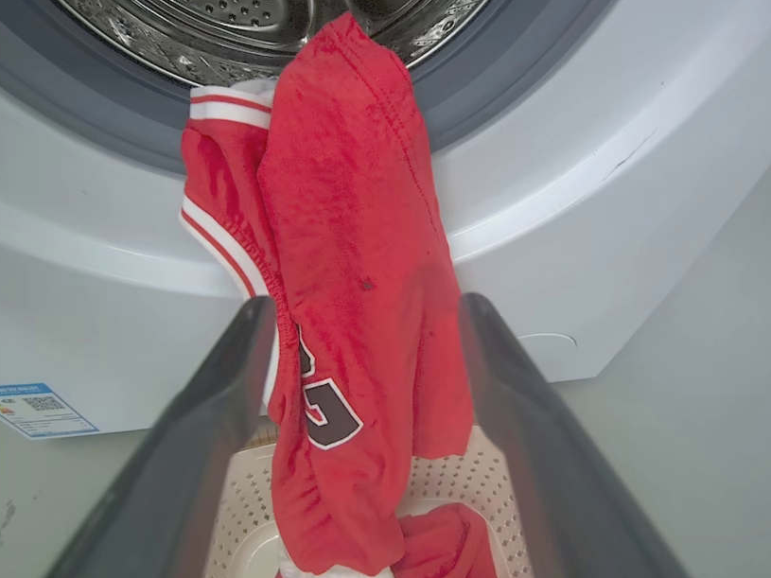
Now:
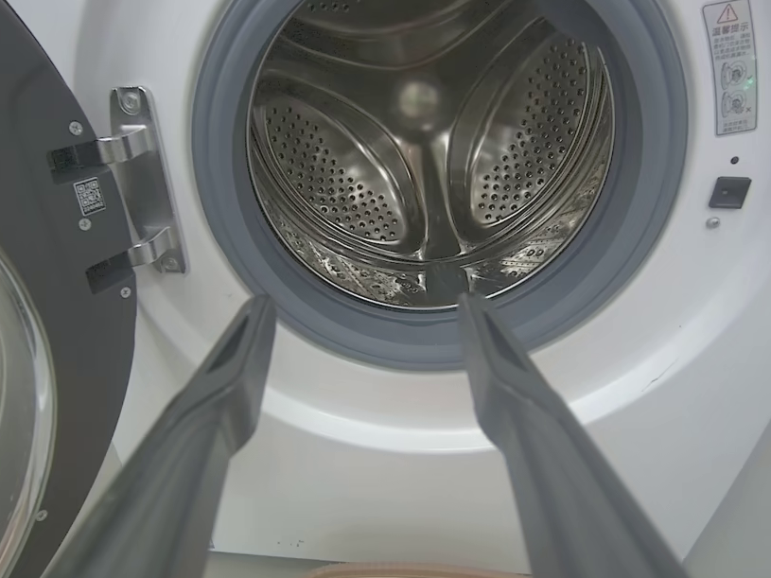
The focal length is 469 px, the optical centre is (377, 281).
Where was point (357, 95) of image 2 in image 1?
out of view
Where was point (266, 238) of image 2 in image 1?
out of view
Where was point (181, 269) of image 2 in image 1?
out of view
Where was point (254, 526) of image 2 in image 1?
[137, 402]
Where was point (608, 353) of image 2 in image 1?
[560, 134]
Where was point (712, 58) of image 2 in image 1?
out of view
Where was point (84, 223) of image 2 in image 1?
out of view
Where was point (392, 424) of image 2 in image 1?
hidden
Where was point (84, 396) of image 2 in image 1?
out of view
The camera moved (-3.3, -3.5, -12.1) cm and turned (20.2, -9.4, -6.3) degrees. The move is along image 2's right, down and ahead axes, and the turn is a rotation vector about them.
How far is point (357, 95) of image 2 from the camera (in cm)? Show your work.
In image 1: out of view, so can't triangulate
Depth: about 65.8 cm
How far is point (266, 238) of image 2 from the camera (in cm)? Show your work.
In image 1: out of view, so can't triangulate
Depth: about 41.2 cm
